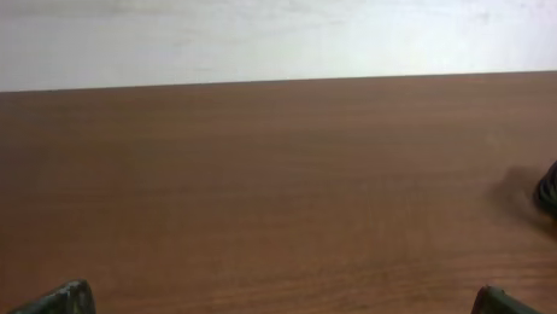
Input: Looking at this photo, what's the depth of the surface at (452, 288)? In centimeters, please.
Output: Approx. 34.1 centimeters.
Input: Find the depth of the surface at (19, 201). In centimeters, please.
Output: Approx. 43.1 centimeters.
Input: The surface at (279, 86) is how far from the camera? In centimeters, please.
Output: Approx. 63.7 centimeters.
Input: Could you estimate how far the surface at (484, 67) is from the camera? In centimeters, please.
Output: Approx. 67.5 centimeters.
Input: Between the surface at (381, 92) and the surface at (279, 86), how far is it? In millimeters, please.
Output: Approx. 164 millimeters.
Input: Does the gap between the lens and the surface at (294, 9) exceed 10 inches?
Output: Yes.
